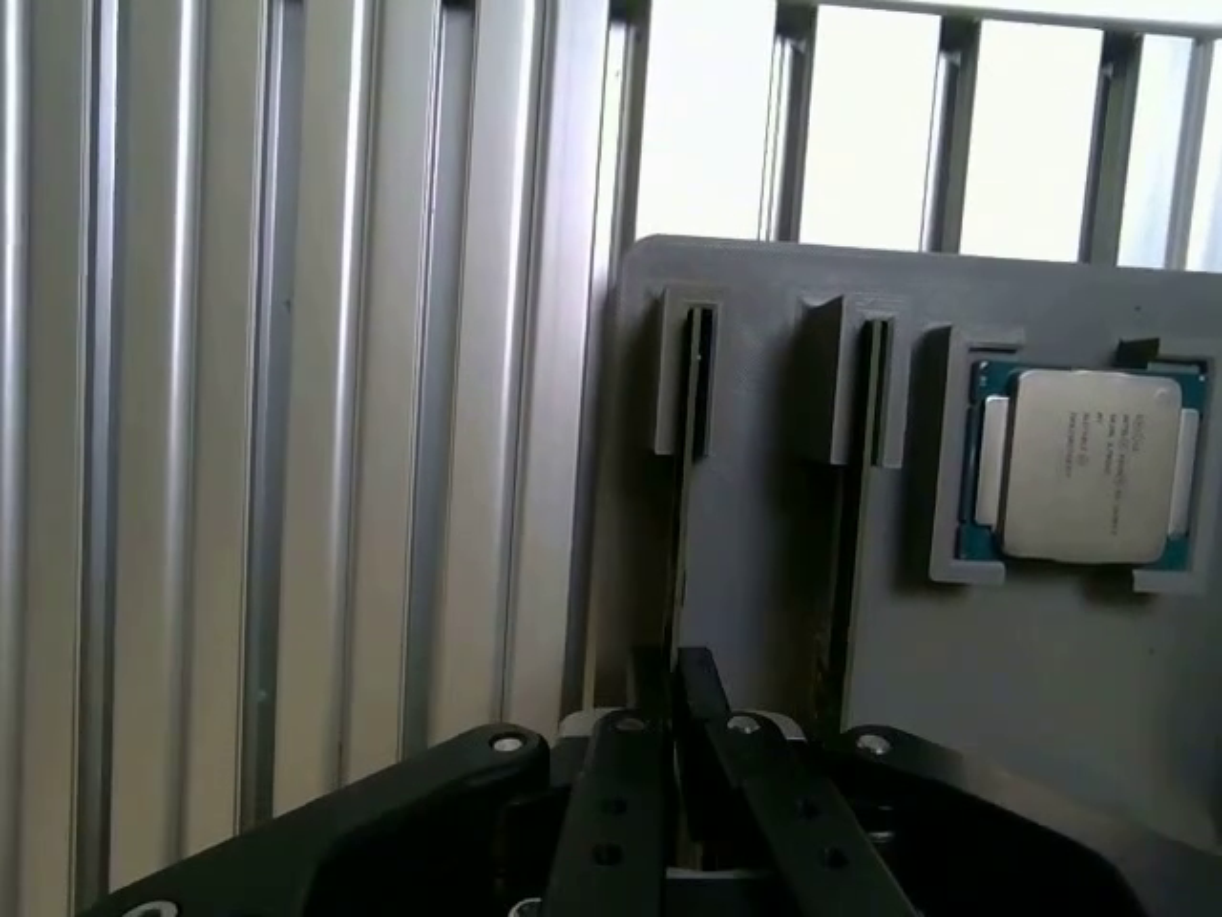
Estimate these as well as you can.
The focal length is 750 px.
Question: Estimate the distance from the camera to the processor chip seen at (1093, 434). (Unit: cm) Tell me briefly.
Answer: 16.3 centimetres from the camera.

Question: Tell me how wide the processor chip seen at (1093, 434) is. (Unit: cm) Tell me briefly.
Answer: 3.7 centimetres wide.

